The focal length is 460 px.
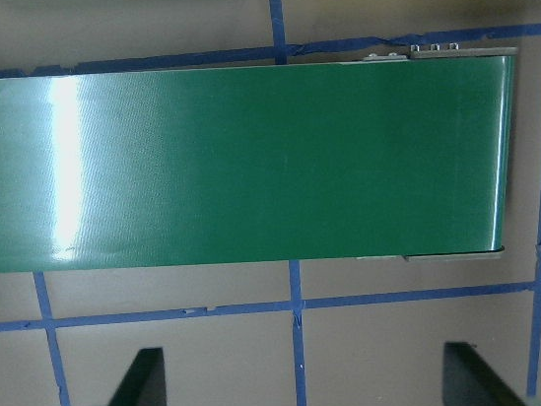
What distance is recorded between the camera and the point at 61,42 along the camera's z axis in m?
0.382

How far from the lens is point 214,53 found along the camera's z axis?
1.267ft

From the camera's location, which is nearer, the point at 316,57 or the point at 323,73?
the point at 323,73

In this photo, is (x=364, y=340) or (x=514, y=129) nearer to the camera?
(x=514, y=129)

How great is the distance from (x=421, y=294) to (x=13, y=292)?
39.4 centimetres

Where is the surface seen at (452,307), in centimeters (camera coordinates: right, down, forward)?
(17.8, 10.3, 45.3)

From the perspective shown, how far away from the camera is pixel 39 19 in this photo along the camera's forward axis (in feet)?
1.237

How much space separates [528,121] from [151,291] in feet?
1.245

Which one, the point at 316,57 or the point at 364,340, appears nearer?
the point at 316,57

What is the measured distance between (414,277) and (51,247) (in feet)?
1.056

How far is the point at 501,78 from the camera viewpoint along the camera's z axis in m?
0.326

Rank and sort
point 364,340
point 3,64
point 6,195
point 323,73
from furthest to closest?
point 364,340, point 3,64, point 6,195, point 323,73

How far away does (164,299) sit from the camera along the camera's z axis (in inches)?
17.55

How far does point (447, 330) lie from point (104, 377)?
348mm

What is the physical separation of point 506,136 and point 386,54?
0.118 meters

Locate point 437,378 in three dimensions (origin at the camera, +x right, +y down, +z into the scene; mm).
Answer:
(170, 180, 474)

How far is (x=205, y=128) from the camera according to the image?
33.3 centimetres

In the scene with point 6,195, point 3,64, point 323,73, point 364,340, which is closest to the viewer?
point 323,73

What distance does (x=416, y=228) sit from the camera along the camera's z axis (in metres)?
0.354

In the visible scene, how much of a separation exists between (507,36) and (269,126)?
225mm

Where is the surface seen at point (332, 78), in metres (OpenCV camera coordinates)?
(0.044, -0.089, 0.324)

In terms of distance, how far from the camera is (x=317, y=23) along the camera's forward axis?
0.381m

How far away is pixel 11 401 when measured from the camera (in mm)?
476
